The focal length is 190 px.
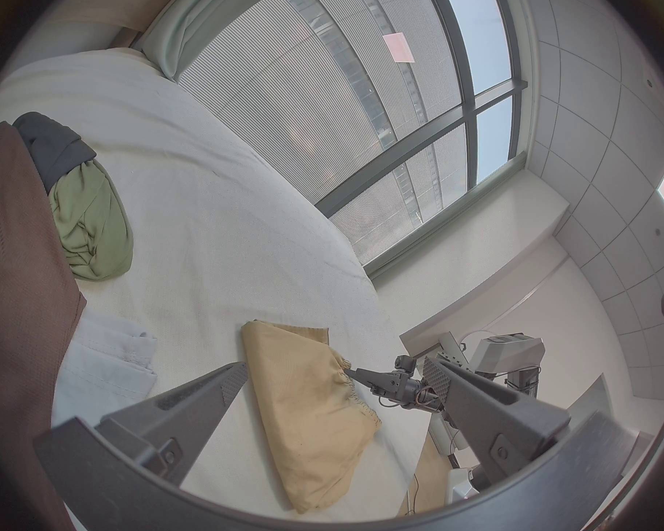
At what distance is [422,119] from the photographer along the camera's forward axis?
1177mm

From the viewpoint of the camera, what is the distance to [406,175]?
1482mm

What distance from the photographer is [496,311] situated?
1.892 m

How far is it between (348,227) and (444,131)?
3.831 ft

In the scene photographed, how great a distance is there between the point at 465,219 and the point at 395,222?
86.7 cm

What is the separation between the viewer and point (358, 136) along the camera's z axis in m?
1.169

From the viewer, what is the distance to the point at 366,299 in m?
0.970

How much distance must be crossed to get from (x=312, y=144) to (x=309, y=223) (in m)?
0.624

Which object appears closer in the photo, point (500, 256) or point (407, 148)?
point (407, 148)

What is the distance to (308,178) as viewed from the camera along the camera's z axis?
51.47 inches

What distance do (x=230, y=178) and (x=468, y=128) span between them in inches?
78.70

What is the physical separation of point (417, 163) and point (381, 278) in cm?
128.8

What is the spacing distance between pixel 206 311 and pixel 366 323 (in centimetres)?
60.9

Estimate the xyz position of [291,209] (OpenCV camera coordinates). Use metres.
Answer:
(-0.177, -0.242, 0.791)

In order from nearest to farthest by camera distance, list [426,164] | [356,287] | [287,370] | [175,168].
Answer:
1. [287,370]
2. [175,168]
3. [356,287]
4. [426,164]

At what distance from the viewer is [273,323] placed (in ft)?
0.995

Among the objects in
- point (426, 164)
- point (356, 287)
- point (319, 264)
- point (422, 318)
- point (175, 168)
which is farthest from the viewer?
point (422, 318)

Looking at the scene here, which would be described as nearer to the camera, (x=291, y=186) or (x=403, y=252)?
(x=291, y=186)

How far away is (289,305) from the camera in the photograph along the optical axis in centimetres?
37.5

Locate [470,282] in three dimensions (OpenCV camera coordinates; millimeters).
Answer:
(1438, 172, 1689)

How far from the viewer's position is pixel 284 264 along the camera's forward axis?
0.458 meters

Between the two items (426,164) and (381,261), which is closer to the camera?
(426,164)

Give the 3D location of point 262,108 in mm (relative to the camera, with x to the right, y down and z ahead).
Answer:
(-381, -863, 817)
